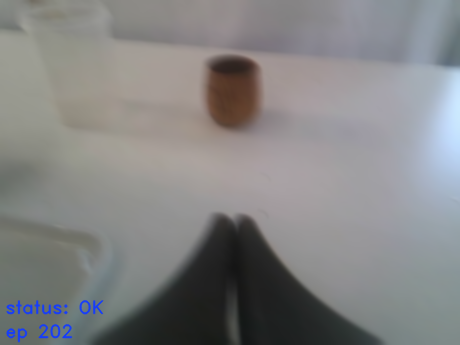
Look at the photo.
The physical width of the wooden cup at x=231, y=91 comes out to eight centimetres.
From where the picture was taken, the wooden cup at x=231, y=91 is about forty-seven centimetres away.
